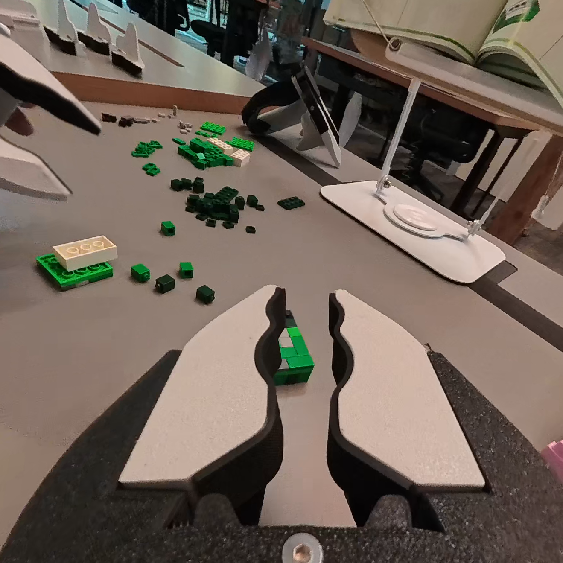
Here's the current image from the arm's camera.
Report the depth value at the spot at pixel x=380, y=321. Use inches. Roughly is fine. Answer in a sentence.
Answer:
From the lens, the spot at pixel x=380, y=321 is about 4 inches away.
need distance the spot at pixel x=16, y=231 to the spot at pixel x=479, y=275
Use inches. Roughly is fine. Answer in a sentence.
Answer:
As the crow flies, the spot at pixel x=16, y=231 to the spot at pixel x=479, y=275 is 17 inches.
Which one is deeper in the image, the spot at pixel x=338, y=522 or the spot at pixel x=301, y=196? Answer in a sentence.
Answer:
In terms of distance to the camera, between the spot at pixel x=301, y=196 and the spot at pixel x=338, y=522 the larger belongs to the spot at pixel x=301, y=196.
